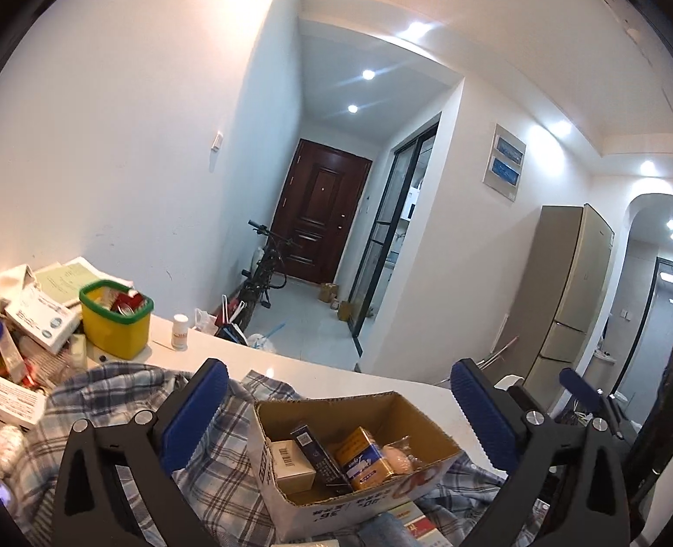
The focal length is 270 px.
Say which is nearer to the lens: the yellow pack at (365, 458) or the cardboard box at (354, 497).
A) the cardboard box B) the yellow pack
A

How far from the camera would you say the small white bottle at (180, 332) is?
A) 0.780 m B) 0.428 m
B

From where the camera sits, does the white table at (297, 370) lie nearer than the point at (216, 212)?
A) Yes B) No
A

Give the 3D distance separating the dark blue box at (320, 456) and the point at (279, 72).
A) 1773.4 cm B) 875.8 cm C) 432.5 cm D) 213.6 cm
D

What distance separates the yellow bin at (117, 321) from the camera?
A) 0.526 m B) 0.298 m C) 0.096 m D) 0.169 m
B

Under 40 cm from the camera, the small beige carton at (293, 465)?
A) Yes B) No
A

